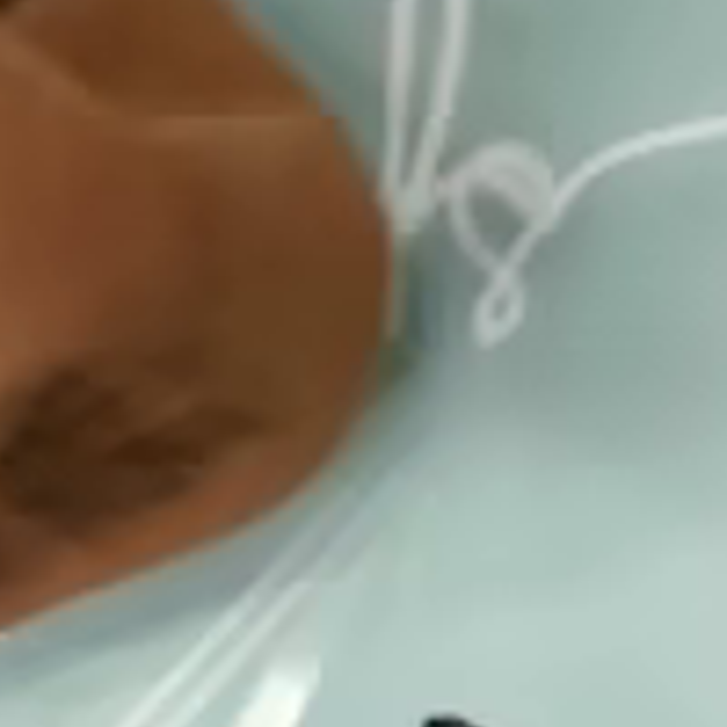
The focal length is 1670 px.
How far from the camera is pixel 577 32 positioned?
0.183 metres

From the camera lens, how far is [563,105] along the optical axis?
0.186 meters

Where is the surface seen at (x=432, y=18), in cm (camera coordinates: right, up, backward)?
(0.7, 3.8, -18.7)

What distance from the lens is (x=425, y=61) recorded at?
0.189 meters

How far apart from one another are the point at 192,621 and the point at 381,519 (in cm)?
3.5

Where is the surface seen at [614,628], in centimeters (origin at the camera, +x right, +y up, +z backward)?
(3.0, -3.2, -20.7)

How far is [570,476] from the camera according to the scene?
0.661ft

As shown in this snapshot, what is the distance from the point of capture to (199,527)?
0.207 meters

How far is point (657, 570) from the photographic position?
20.2 centimetres

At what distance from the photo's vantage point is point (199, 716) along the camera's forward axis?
23.6 centimetres

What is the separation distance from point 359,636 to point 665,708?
39 millimetres

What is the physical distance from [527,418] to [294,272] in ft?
0.107

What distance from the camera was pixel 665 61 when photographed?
18.1 centimetres

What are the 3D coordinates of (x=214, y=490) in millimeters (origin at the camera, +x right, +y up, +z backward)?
(-18, -16, -205)

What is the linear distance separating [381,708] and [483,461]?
41 mm

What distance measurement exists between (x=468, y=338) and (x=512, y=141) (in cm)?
2.4

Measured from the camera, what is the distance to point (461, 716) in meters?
0.219

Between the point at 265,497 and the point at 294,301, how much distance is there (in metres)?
0.027
